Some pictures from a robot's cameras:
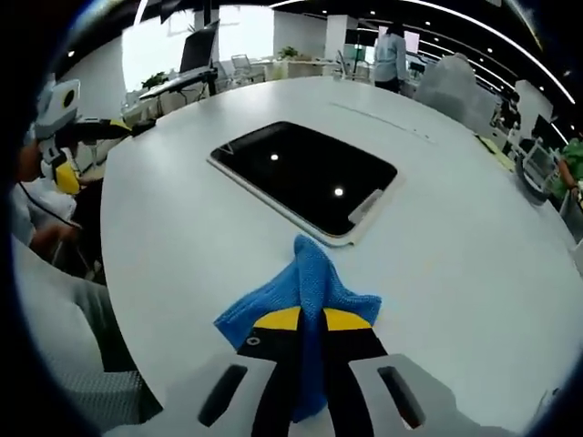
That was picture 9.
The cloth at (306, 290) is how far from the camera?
4.8 inches
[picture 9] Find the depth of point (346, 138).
12.0 inches
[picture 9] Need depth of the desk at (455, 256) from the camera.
6.2 inches
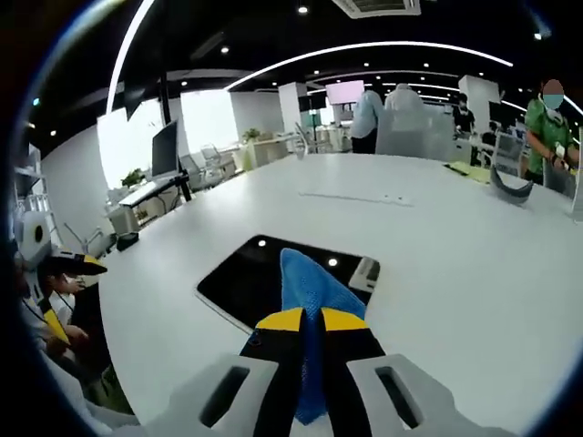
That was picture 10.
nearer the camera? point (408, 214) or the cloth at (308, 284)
The cloth at (308, 284)
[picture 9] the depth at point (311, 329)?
4.0 inches
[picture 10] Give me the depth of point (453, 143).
28.8 inches
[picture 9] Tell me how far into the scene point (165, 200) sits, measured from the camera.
7.9 inches
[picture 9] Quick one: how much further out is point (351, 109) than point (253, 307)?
12.2 inches
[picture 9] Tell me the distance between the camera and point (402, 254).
6.3 inches
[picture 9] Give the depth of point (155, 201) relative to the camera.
7.8 inches
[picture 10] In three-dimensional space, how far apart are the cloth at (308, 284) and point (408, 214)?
12.8 inches
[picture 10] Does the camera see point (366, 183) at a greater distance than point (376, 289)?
Yep
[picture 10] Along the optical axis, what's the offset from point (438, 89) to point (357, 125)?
-72.2 inches
